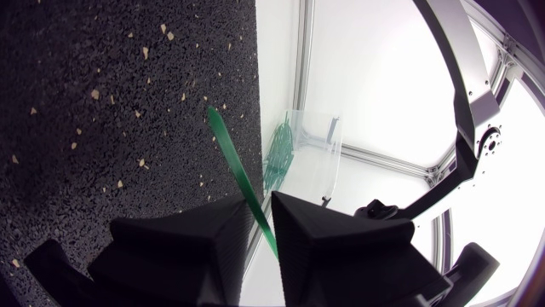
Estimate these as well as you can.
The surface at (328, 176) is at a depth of 15 in.
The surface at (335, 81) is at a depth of 24 in.
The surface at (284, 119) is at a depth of 22 in.
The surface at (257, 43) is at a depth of 10 in.
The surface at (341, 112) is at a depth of 28 in.
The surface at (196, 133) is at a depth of 6 in.
